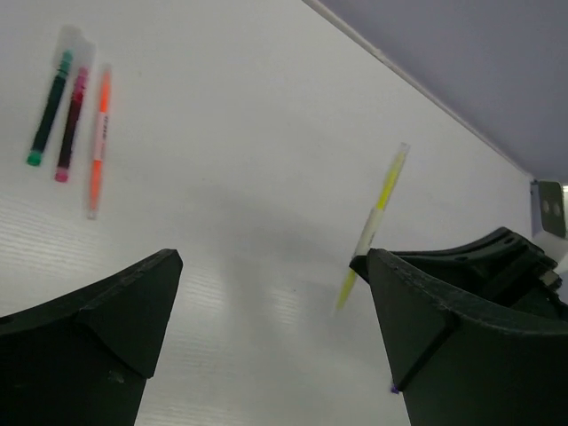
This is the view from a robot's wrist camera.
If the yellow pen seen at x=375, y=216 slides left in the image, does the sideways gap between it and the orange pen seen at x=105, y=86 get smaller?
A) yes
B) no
A
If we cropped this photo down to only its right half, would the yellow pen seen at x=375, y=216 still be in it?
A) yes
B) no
A
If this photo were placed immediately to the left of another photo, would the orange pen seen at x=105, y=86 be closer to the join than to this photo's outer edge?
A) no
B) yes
A
